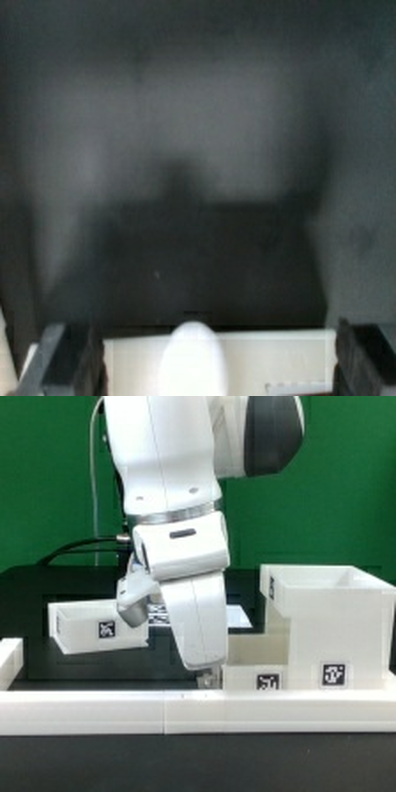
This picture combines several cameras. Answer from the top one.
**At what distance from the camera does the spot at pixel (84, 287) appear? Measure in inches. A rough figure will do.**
4in or so.

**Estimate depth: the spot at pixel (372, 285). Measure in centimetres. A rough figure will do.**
Approximately 11cm.

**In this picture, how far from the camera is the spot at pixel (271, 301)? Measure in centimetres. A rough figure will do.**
Roughly 10cm from the viewpoint.

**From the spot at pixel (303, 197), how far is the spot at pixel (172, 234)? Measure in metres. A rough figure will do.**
Roughly 0.04m.

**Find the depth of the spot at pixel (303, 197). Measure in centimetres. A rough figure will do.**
Depth: 9cm.

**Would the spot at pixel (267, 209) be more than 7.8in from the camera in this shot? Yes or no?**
no

